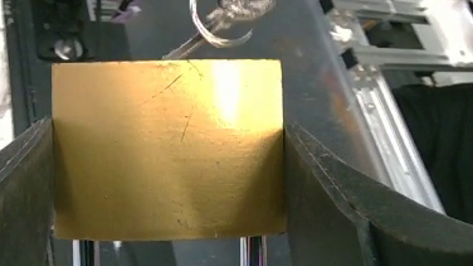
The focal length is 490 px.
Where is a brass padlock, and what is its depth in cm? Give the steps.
Location: (169, 146)
Edge pixels: (166, 60), (170, 238)
Apparent size = sqrt((170 - 166)^2 + (238 - 60)^2) = 178 px
Real size ≈ 4.8 cm
Depth = focal length * real size / apparent size = 490 * 4.8 / 178 = 13.2 cm
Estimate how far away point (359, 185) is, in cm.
9.5
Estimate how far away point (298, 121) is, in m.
0.699
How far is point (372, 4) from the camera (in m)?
0.906
